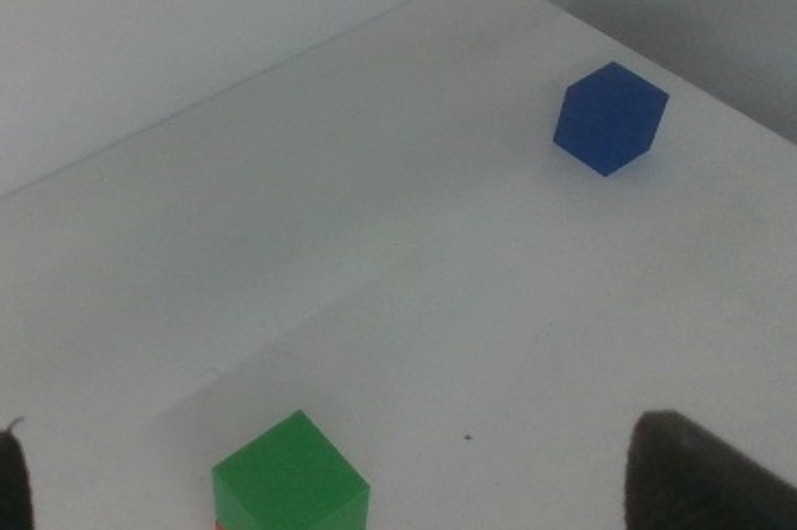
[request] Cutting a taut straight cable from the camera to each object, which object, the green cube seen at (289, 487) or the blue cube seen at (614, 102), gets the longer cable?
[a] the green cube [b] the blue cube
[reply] b
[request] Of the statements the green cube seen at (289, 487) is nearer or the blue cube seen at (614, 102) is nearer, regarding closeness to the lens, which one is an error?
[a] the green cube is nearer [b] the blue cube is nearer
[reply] b
